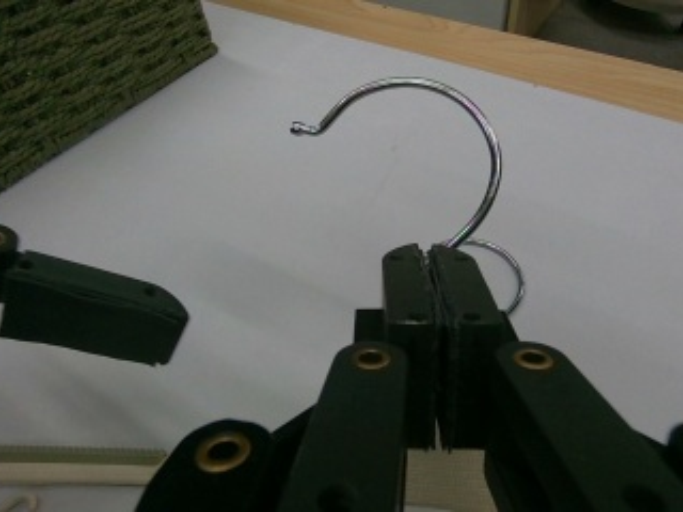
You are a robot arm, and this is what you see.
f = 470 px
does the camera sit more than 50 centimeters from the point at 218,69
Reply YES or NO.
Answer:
NO
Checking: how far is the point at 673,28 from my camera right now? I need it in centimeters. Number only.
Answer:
136.3
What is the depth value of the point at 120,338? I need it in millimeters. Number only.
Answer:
128
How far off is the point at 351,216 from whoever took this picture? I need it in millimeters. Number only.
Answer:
235
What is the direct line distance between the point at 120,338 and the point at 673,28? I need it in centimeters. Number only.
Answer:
181.8
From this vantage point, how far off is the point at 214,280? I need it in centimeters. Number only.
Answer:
22.1
